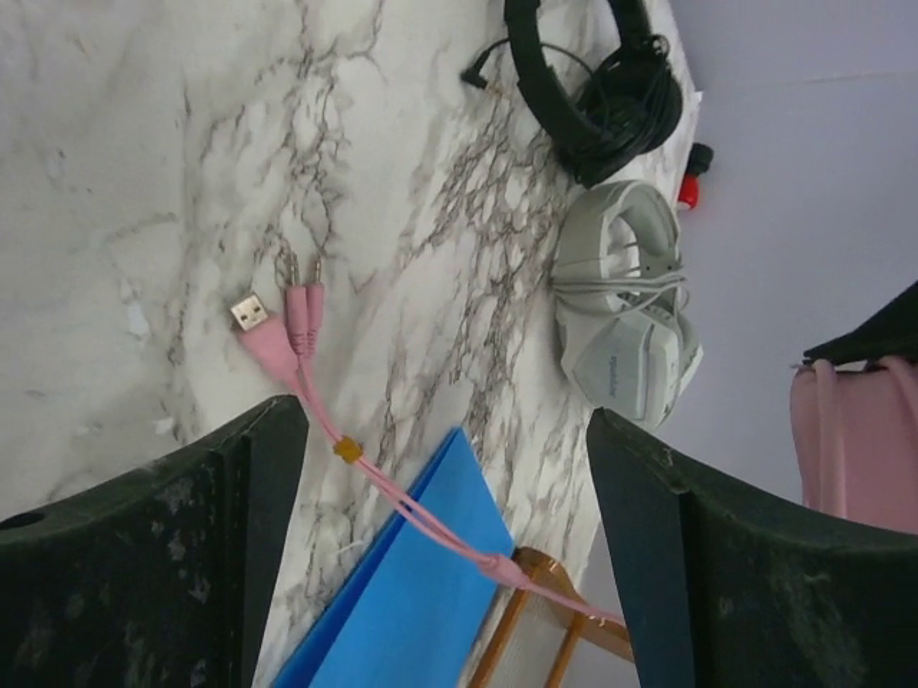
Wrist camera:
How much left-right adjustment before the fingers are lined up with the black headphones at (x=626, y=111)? Right by 4.7 inches.
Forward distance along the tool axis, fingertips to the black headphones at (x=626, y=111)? Approximately 11.5 inches.
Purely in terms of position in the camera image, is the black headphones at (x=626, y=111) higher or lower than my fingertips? Higher.
